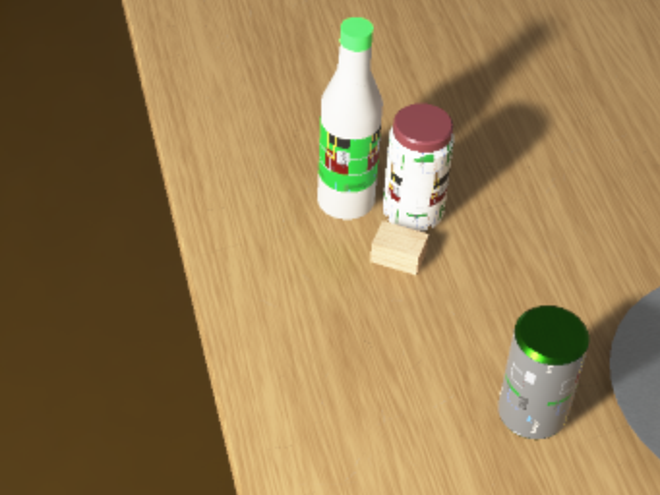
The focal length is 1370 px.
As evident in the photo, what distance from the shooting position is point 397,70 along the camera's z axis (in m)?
1.580

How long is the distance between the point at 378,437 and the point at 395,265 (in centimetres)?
20.3

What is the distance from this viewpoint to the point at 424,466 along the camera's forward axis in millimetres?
1226

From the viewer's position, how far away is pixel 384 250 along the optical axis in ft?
4.477

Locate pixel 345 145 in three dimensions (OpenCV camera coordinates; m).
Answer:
(0.015, -0.100, 1.342)

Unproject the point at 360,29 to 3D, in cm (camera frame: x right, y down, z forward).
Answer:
(2.9, -20.2, 126.6)

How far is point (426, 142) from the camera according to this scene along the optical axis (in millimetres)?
1315

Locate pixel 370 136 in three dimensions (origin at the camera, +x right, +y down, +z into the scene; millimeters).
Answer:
(40, -109, 1341)

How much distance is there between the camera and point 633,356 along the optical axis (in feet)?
4.255

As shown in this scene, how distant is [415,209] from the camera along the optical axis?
4.530 feet

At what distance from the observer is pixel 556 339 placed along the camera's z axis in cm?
117.1

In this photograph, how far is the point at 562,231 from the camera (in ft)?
4.663

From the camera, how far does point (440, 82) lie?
156.9 cm
